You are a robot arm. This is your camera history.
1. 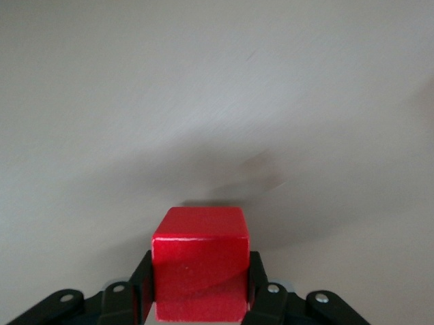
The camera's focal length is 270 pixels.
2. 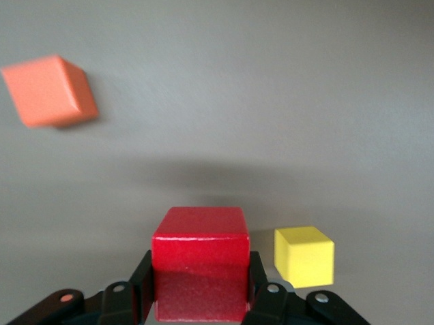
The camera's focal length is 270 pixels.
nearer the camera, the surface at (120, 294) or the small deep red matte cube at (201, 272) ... the surface at (120, 294)
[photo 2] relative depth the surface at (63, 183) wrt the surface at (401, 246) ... -5.2 centimeters
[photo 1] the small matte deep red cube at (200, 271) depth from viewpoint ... 13.6 centimeters
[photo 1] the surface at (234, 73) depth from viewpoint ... 19.5 centimeters
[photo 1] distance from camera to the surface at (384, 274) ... 20.8 centimeters
